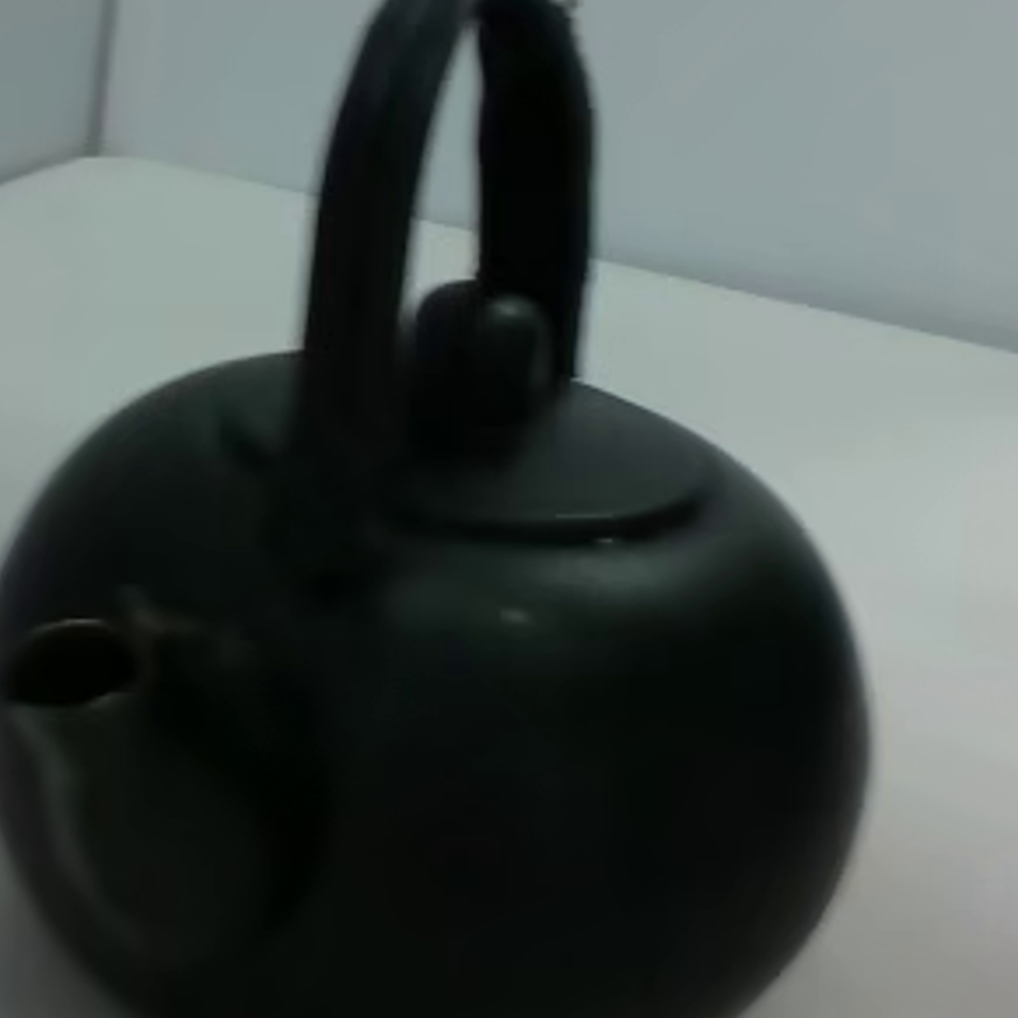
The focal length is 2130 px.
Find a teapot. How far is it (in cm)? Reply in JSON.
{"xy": [470, 746], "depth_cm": 26.7}
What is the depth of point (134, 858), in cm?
25.1
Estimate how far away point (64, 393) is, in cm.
57.3
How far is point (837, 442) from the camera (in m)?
0.605
